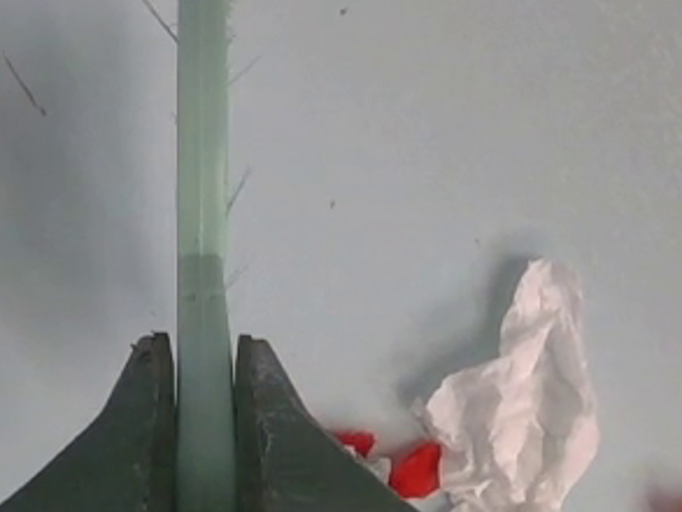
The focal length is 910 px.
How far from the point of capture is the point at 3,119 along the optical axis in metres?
0.33

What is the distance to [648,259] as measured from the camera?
0.36m

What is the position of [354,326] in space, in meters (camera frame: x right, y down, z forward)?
(0.004, 0.027, 0.356)

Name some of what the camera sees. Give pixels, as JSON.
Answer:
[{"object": "pale green brush", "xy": [203, 154]}]

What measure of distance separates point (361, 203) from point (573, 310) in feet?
0.30

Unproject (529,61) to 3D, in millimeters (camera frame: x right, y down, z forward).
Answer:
(68, -71, 341)

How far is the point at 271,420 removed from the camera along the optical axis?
102mm

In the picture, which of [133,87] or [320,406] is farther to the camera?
[320,406]

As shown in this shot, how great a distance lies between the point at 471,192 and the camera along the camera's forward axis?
1.144 ft

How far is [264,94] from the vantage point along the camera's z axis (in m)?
0.34

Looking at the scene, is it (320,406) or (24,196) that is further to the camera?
(320,406)

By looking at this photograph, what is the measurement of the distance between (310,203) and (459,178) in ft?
0.18

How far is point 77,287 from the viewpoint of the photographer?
0.35 metres

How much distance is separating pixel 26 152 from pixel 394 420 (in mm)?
177

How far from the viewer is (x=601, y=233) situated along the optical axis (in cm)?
35.5

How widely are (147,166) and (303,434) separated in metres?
0.26

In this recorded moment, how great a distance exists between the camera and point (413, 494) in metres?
0.36
